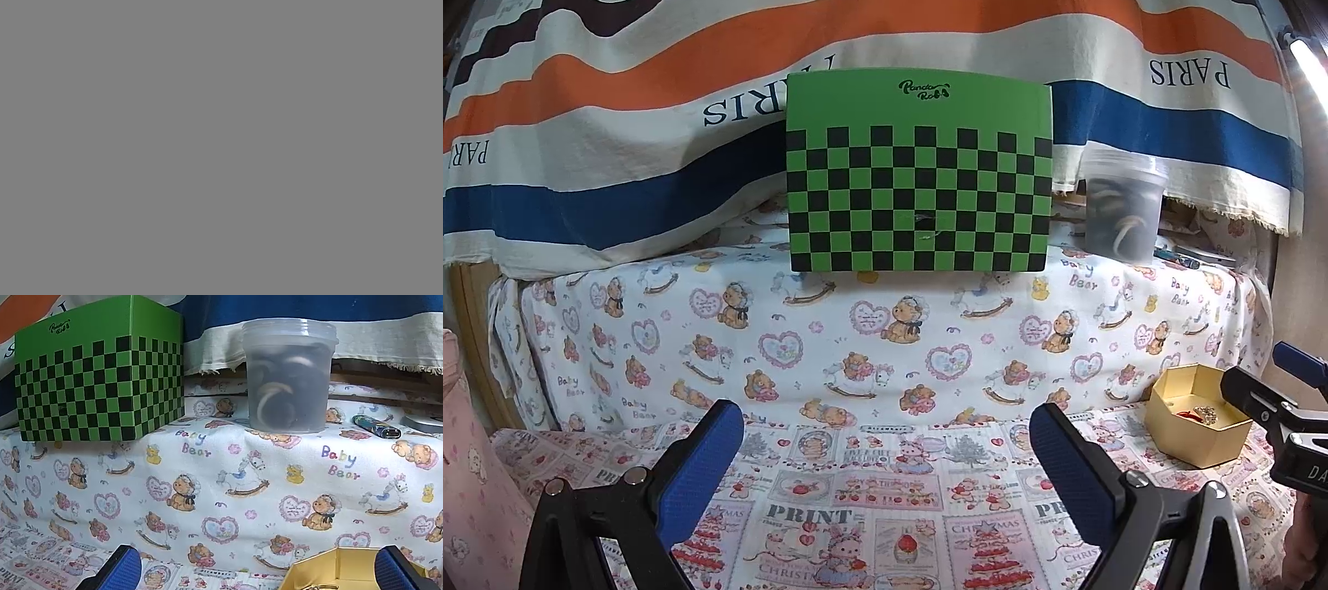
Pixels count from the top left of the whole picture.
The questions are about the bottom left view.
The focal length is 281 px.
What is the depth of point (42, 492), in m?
0.28
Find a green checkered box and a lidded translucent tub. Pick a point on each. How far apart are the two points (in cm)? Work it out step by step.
Green checkered box: at (99, 372), depth ≈ 20.9 cm
Lidded translucent tub: at (288, 375), depth ≈ 23.6 cm
Difference in the image plane ≈ 16.7 cm
Depth difference = 23.6 − 20.9 = 2.7 cm
Distance = √(difference in the image plane² + depth difference²) = √(16.7² + 2.7²) = 16.9 cm
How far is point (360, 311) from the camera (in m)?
0.27
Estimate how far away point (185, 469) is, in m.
0.25
